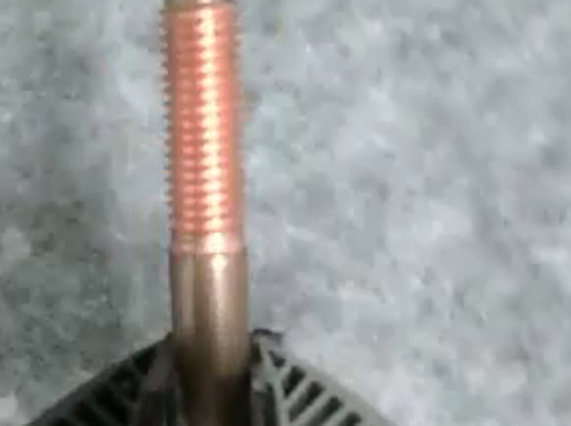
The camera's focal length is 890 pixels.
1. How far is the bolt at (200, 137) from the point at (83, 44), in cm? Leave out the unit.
5.5
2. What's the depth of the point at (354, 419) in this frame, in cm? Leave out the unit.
10.8
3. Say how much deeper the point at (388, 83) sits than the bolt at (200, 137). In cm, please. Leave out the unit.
3.8
